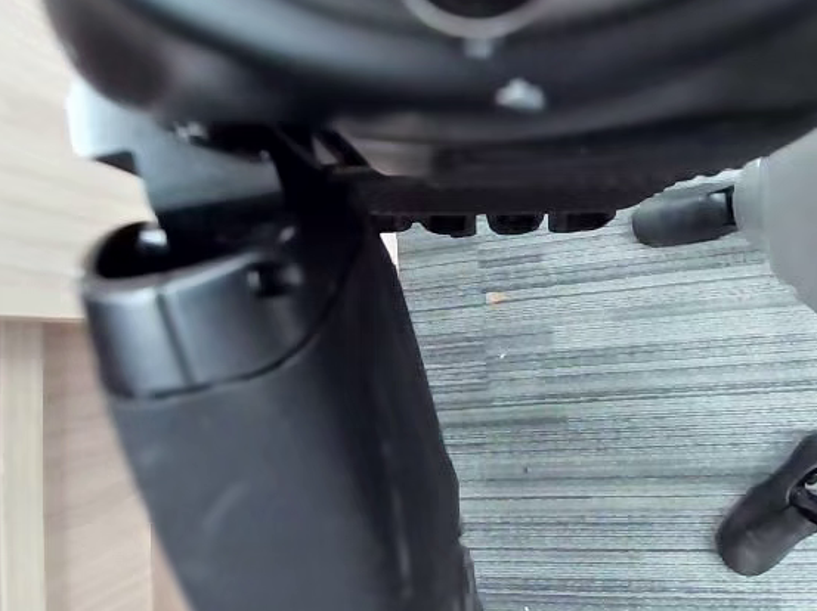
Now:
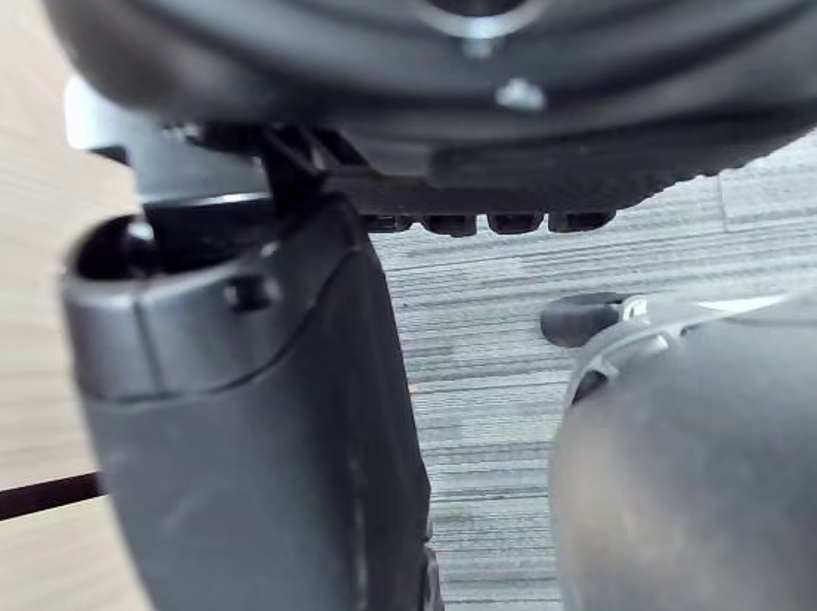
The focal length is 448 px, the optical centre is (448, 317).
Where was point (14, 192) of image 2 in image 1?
hidden
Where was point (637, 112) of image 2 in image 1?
on the gripper
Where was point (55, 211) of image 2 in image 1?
hidden
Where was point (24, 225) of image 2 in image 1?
hidden
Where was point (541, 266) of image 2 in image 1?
hidden
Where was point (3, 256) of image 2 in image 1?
hidden
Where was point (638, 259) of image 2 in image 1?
hidden
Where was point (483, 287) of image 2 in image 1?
hidden
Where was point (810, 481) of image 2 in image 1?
out of view
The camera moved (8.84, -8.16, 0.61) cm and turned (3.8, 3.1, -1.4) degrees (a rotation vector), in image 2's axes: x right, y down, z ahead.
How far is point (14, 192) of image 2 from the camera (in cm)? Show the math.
Match in image 1: hidden, so can't triangulate
Depth ≈ 25.4 cm
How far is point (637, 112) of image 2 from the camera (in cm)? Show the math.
Match in image 1: it moves with the camera, so can't triangulate
Depth ≈ 5.0 cm
